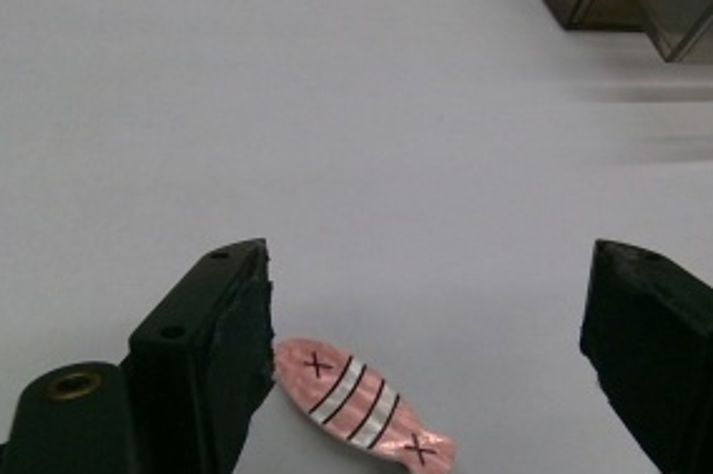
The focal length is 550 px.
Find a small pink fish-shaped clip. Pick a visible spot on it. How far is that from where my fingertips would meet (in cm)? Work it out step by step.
Where the fingertips would meet: pixel (443, 307), depth ≈ 11.2 cm
Small pink fish-shaped clip: pixel (340, 392), depth ≈ 14.4 cm
Ahead = object depth - fingertip depth = 14.4 - 11.2 = 3.2 cm
Right of the fingertips ≈ -2.4 cm
Down from the fingertips ≈ 2.4 cm
Straight-line distance = √(ahead² + right² + down²) = √(3.2² + (-2.4)² + 2.4²) = 4.7 cm
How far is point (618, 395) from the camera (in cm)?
9.5
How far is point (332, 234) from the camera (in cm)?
17.8
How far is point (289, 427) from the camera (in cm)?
14.1
